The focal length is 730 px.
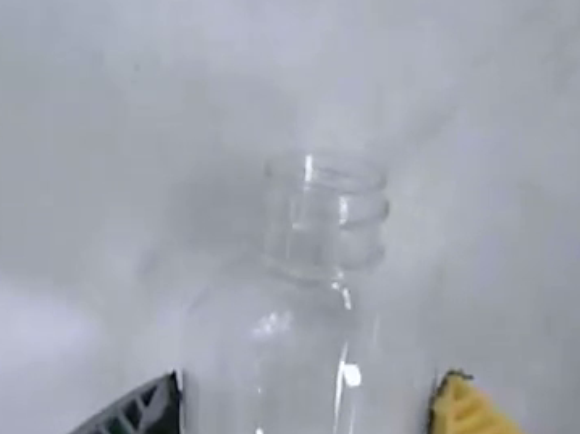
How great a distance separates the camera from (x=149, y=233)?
0.14m

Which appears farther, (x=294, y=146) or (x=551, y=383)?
(x=551, y=383)

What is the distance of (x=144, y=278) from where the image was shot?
0.469ft

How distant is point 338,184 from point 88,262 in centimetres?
5.1

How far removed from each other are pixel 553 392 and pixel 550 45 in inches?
2.90

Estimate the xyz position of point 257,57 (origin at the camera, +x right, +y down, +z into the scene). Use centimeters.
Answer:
(-0.6, -2.7, 12.9)

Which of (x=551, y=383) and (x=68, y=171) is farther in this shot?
(x=551, y=383)

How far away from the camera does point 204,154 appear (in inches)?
5.30

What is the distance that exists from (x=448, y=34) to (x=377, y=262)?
0.04m

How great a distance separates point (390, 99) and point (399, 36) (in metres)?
0.01

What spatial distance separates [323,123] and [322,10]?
0.063 feet

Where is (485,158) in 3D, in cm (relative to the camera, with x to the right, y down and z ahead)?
(3.6, -1.0, 13.9)

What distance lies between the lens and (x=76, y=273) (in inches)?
5.57

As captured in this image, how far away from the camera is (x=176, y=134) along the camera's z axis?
0.13m

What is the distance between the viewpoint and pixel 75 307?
14.4cm

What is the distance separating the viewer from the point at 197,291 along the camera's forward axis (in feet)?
0.47

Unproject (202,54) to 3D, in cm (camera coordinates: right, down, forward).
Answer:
(-1.5, -2.8, 12.8)

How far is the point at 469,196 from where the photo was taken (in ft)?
0.46

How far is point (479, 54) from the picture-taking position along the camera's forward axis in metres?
0.13

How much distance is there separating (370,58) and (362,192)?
0.080ft
